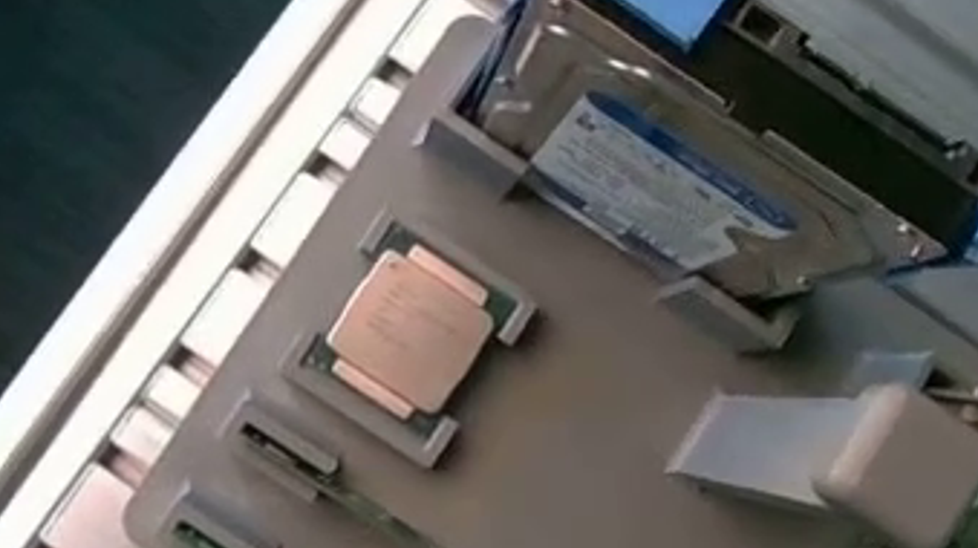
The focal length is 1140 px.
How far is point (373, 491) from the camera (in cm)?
37.3
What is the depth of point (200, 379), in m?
0.386
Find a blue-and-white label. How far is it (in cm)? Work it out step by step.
Position in the image: (621, 171)
Edge pixels: (561, 128), (734, 248)
Size in the image = √((734 − 561)² + (248 − 128)²) = 211 px
Physical size ≈ 5.7 cm
Distance from the camera = focal length × physical size / size in the image = 1140 × 5.7 / 211 = 30.8 cm
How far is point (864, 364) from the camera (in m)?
0.378
